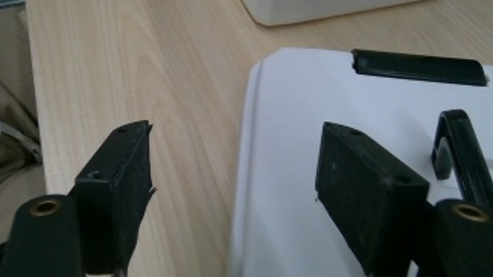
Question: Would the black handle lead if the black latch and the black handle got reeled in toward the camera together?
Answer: Yes

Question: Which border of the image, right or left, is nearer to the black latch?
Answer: Right

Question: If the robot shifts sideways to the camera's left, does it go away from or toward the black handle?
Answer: Away from

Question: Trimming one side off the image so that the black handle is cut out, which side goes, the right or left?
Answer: Right

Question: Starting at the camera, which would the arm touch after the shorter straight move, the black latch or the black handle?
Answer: The black handle

